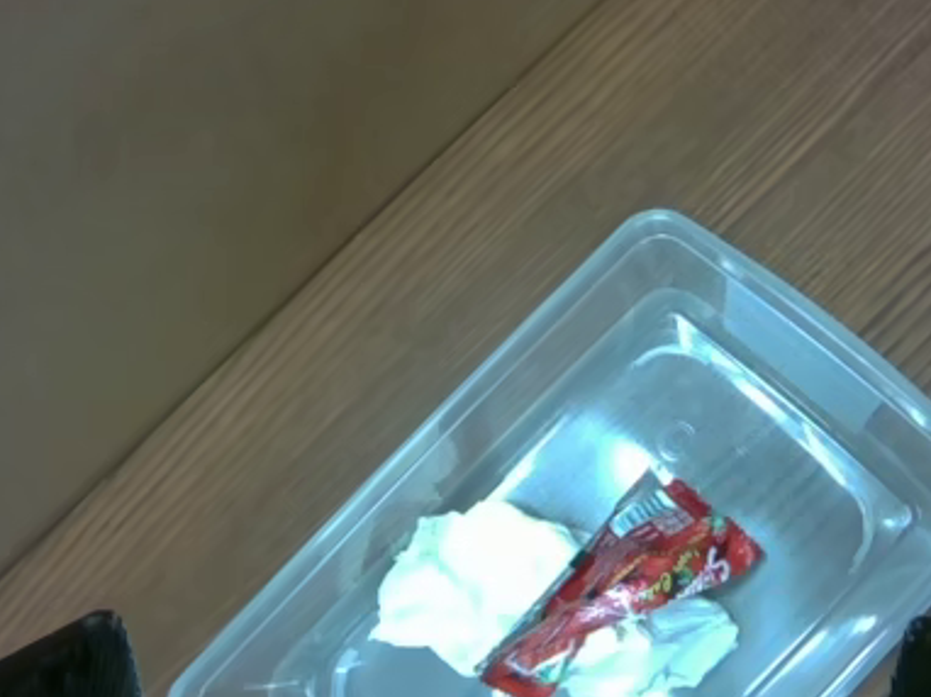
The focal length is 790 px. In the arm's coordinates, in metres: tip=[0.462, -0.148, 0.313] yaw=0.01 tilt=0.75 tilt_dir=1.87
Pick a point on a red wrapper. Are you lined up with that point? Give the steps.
Red wrapper: at (671, 549)
Going straight down, the gripper lands at: (672, 614)
Offset right in the picture ≈ 0.001 m
Offset up in the picture ≈ 0.029 m
Picture right, in the arm's axes = (cos(yaw), sin(yaw)) = (cos(0.01), sin(0.01)) = (1.000, 0.010)
Picture up, in the arm's axes = (-sin(yaw), cos(yaw)) = (-0.010, 1.000)
Move = offset right · picture right + offset up · picture up = 0.001 · (1.000, 0.010) + 0.029 · (-0.010, 1.000) = (0.001, 0.029) m
New position = tip + move = (0.462, -0.148) + (0.001, 0.029) = (0.463, -0.119) m
Length of the move = √(0.001² + 0.029²) = 0.029 m
Lined up (within 0.02 m)? 0.029 ≥ 0.02, so no
